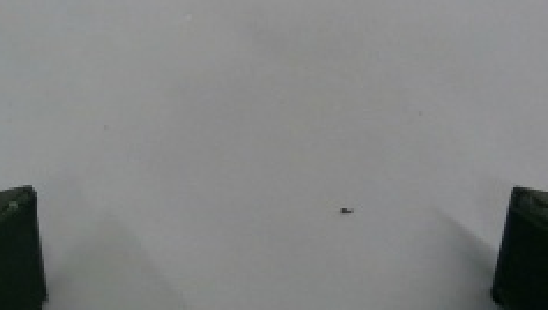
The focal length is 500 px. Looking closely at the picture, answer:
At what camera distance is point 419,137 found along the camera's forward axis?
4.66 inches

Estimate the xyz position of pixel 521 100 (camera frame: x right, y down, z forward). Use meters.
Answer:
(0.058, -0.013, 0.126)

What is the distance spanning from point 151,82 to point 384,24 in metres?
0.062

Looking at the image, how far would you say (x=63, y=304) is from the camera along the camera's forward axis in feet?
0.303

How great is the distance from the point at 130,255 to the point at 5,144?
0.132 feet

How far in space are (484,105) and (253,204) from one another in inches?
2.40

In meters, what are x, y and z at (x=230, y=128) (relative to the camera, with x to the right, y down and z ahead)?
(-0.010, -0.006, 0.116)

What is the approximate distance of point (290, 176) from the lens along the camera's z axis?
0.363 feet

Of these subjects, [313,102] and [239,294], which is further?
[313,102]

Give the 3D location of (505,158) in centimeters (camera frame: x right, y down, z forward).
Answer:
(5.1, 0.1, 11.8)

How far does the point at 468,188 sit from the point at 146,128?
0.237 ft

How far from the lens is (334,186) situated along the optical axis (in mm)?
110

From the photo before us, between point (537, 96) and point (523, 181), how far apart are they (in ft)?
0.081

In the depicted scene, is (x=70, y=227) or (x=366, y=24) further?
(x=366, y=24)

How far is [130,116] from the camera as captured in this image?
0.115m

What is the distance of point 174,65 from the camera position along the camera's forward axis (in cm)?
12.3

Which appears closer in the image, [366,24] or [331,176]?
[331,176]

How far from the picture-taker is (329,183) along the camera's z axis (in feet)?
0.363

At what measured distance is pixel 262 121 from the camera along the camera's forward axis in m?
0.117

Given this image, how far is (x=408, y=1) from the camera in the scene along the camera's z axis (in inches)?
5.51
